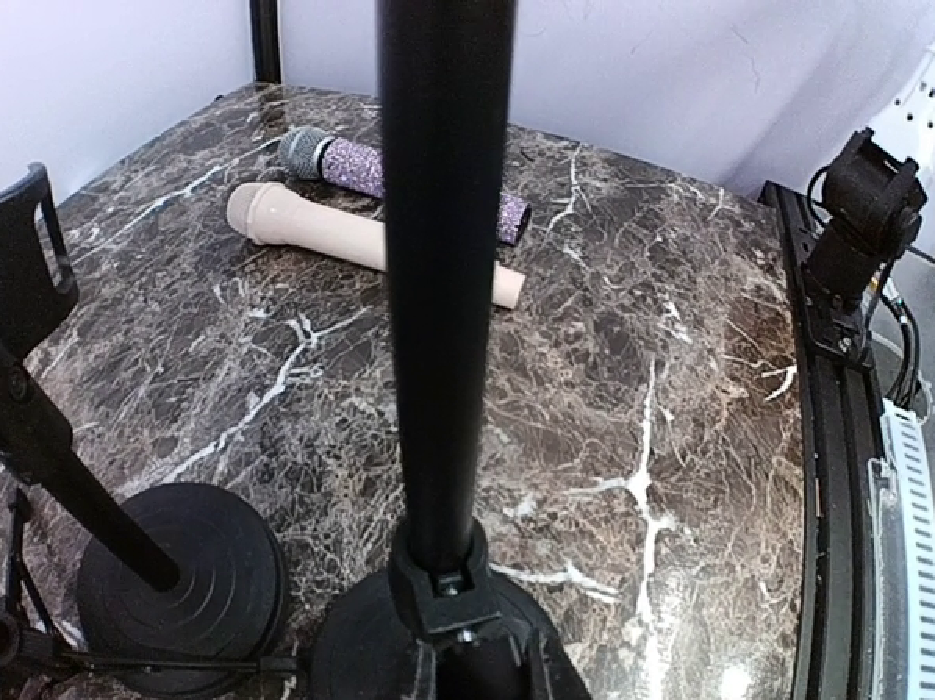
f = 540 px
Which direction, left or right, aligns the end effector with the cream microphone at column 266, row 211?

Left.

How far off is the stand pole at column 446, row 116 from the hand's fingertips? Answer in centimeters.

9.1 centimeters.

closest to fingertips? the base disc at column 224, row 610 / the purple glitter microphone at column 315, row 155

The base disc.

By how much should the gripper move forward to bring its tips level with the cream microphone at column 266, row 211? Answer in centimeters.

31.6 centimeters.

Would the jaws have to travel up or down in the wrist-cam image to be aimed directly at the cream microphone at column 266, row 211?

Up.

